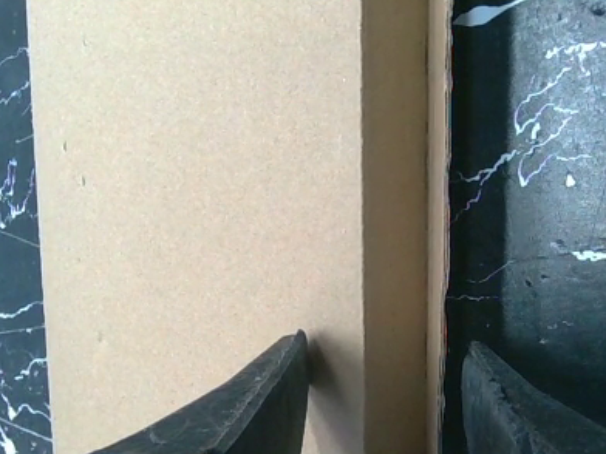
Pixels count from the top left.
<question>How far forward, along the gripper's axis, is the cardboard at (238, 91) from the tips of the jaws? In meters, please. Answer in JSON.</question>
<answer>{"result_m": 0.052}</answer>
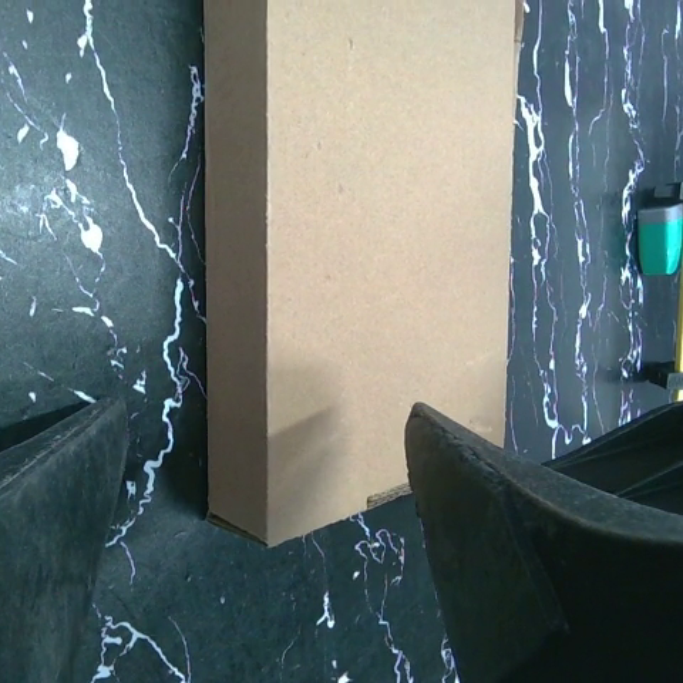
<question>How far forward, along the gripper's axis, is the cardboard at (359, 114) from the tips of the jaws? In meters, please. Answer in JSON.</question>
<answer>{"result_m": 0.074}</answer>
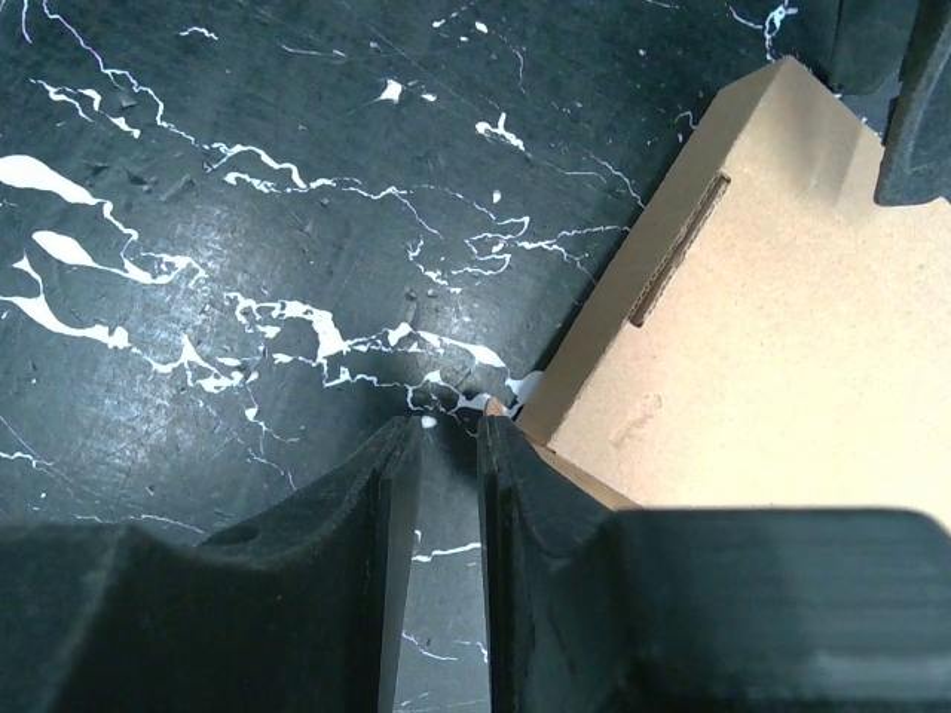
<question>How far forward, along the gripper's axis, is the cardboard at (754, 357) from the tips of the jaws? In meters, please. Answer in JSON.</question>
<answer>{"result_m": 0.023}</answer>
